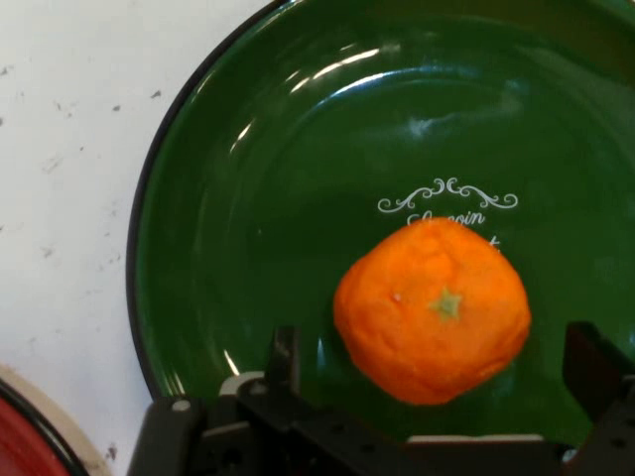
Which of these is closer to the viewer: the green plate or the orange toy mandarin? Reply in plain English. Answer: The orange toy mandarin, it seems.
Do you know how wide the orange toy mandarin is? A rough figure will do. Reply in plain English. Answer: About 6 centimeters, judging by the image.
